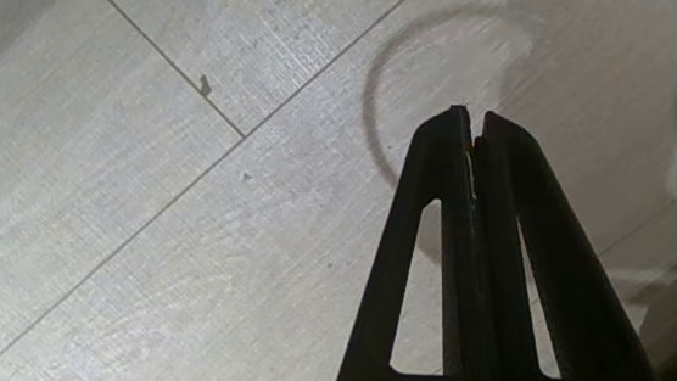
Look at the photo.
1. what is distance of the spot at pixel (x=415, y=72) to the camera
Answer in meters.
around 0.442 m
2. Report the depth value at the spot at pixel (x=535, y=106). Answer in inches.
around 17.5 in
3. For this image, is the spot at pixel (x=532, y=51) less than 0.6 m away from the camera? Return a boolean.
true
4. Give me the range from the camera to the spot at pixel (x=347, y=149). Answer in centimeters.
around 46.4 cm
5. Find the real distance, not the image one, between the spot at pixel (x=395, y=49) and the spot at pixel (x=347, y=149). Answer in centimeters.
around 6.5 cm
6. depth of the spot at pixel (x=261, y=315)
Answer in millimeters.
around 514 mm
